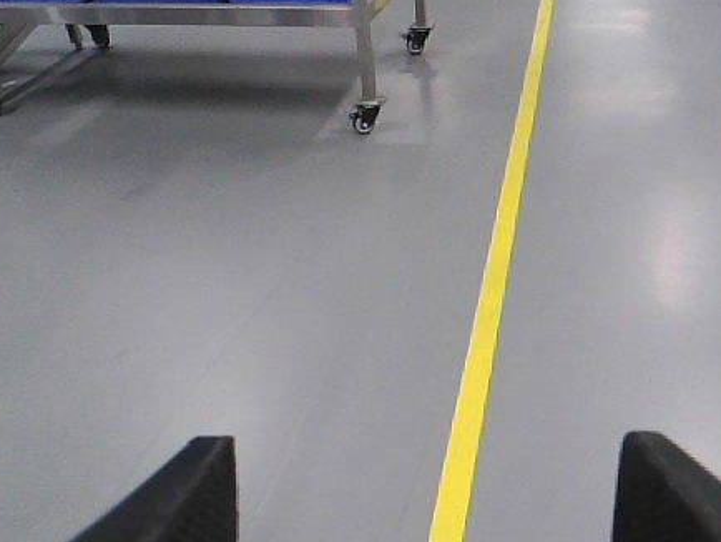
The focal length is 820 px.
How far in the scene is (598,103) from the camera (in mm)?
2740

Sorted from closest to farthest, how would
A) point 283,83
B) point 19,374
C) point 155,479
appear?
point 155,479
point 19,374
point 283,83

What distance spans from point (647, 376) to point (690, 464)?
5.265 feet

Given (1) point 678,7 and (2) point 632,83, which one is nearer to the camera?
(2) point 632,83

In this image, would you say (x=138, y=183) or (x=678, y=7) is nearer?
(x=138, y=183)

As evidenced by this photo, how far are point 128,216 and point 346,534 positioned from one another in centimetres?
132.4

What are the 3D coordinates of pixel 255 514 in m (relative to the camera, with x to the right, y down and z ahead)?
(-0.180, 0.419, 1.421)

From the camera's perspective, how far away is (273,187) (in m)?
2.442

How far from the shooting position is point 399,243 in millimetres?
2113

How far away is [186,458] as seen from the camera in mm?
107

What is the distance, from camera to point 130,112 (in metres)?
3.027

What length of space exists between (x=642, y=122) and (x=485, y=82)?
0.632 m

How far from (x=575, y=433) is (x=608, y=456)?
7.8cm

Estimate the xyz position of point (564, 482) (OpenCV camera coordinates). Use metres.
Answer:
(0.353, 0.369, 1.399)

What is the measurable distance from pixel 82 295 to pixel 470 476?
1104 millimetres

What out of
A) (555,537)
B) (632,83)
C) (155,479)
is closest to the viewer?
(155,479)

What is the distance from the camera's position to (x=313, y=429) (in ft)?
5.181

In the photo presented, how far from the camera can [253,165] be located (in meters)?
2.572

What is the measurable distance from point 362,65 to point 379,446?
57.47 inches

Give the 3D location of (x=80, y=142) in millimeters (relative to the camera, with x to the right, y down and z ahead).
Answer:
(-927, -428, 2839)

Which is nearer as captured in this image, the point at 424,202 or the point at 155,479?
the point at 155,479

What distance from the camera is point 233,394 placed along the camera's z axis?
5.531 ft

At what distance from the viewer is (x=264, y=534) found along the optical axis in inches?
54.38
